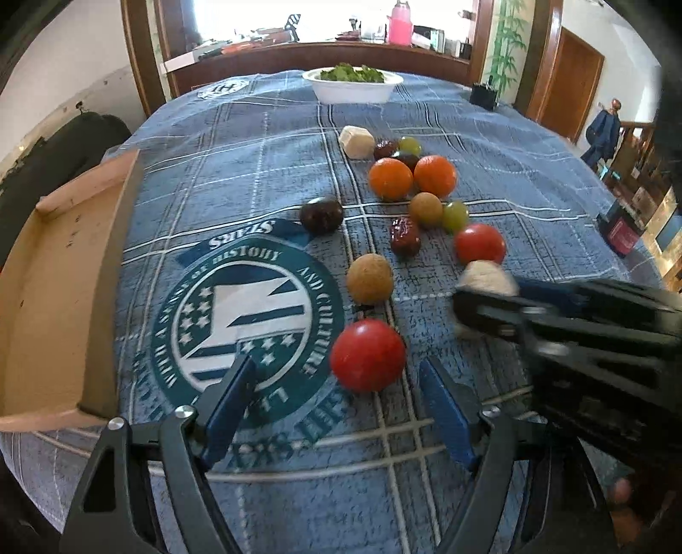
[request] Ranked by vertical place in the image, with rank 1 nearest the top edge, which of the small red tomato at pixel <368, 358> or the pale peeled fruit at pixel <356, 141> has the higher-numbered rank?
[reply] the small red tomato
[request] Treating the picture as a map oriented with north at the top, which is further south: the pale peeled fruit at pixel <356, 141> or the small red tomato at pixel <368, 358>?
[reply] the small red tomato
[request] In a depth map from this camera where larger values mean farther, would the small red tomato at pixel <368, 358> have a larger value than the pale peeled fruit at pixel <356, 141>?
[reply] no
